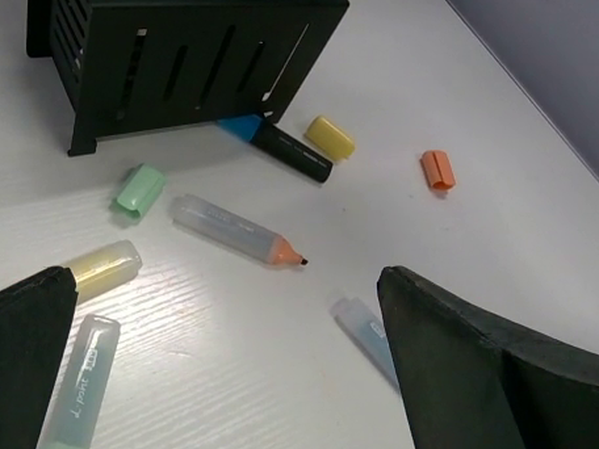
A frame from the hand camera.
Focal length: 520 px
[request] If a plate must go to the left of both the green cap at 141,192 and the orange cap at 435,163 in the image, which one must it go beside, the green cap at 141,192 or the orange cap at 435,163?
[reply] the green cap
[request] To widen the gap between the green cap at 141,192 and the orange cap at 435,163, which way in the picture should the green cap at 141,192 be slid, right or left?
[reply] left
